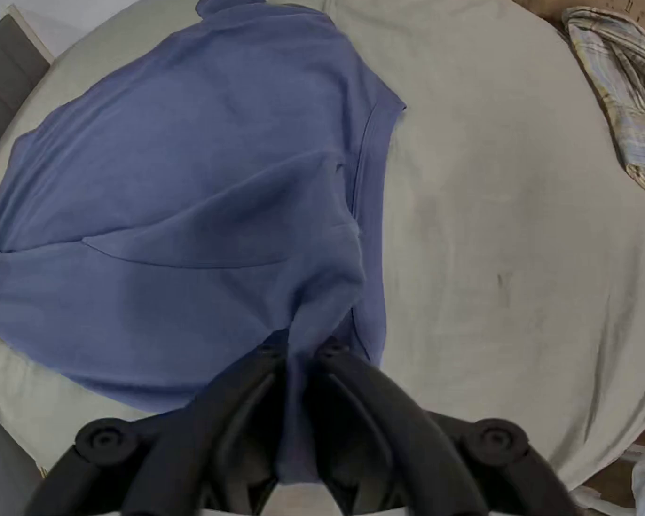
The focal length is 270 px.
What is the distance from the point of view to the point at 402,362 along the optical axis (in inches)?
5.03

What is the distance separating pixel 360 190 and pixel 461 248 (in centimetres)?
6.9

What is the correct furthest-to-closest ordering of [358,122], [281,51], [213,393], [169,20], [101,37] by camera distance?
[101,37]
[169,20]
[281,51]
[358,122]
[213,393]

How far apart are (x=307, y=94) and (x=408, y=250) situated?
13.9 centimetres

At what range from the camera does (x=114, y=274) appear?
17.2 centimetres

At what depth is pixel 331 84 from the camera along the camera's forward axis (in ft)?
0.584

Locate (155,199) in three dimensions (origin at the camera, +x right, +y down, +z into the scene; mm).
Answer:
(-133, -43, 181)

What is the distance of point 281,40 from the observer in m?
0.194

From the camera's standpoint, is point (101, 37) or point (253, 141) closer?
point (253, 141)

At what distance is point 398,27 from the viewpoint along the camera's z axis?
0.209 meters

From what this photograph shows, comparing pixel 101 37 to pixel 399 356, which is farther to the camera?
pixel 101 37

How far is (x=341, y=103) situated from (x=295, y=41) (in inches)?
3.79

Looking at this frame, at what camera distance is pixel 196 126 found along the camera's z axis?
19.1cm

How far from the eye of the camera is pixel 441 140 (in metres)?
0.163

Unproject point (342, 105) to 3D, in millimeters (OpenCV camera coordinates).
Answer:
(17, -111, 173)

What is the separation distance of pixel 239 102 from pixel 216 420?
22.0cm

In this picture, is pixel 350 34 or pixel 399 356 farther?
pixel 350 34

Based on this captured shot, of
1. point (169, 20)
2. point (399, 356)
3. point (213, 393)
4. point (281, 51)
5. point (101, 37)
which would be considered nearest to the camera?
point (213, 393)

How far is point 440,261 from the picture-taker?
5.54 inches

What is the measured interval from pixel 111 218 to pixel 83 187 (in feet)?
0.210

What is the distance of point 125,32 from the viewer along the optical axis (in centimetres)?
32.2

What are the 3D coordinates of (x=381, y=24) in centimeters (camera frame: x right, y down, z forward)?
(7.1, -25.2, 21.2)

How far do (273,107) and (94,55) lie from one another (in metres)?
0.567
